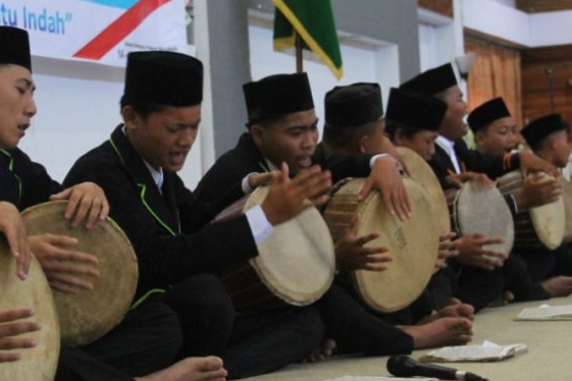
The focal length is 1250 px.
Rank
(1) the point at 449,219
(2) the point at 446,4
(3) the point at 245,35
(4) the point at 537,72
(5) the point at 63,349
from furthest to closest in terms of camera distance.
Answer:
(4) the point at 537,72
(2) the point at 446,4
(3) the point at 245,35
(1) the point at 449,219
(5) the point at 63,349

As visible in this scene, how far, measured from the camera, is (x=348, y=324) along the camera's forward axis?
164 inches

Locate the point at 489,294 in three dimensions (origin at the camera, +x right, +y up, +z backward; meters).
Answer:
(0.94, -0.48, -5.85)

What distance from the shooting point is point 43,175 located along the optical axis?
148 inches

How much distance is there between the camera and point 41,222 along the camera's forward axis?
3077 millimetres

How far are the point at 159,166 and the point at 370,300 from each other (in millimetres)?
981

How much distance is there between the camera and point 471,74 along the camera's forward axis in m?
13.8

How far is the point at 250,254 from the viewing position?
11.8ft

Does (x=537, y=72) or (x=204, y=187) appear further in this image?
(x=537, y=72)

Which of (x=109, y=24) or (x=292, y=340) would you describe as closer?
(x=292, y=340)

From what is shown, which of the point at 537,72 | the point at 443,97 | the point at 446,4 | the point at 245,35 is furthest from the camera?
the point at 537,72

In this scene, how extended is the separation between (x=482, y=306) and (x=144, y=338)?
107 inches

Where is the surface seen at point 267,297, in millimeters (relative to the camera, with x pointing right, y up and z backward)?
(-57, -329, -3834)

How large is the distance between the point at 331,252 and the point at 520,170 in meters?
2.48

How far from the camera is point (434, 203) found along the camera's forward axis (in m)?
4.96

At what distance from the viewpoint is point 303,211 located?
12.5 ft

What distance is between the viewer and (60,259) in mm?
3032

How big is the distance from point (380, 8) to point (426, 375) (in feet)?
22.3

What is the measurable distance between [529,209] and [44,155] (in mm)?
2398

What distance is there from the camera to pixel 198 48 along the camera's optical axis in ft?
24.2

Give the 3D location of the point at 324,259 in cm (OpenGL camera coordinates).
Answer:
(12, -21, -389)

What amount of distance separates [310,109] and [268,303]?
0.73 meters
